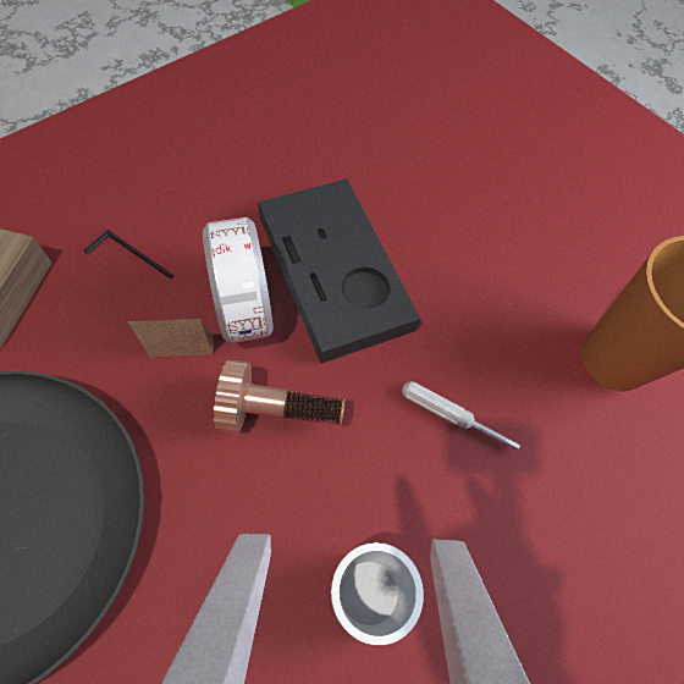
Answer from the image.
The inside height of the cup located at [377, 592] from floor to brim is 4.2cm.
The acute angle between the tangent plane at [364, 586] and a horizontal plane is 0 deg.
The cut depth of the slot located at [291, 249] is 0.8cm.
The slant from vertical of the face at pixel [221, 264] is 73 deg.
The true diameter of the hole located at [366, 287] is 3.7cm.
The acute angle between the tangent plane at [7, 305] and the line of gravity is 0 deg.
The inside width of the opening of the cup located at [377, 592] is 4.3cm.
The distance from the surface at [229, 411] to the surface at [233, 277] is 8.4cm.
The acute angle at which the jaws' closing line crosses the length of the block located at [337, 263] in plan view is 66 deg.
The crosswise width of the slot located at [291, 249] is 0.7cm.
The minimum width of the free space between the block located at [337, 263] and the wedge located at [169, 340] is 6.8cm.
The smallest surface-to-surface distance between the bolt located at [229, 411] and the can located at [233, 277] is 1.3cm.
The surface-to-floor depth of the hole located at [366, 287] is 0.8cm.
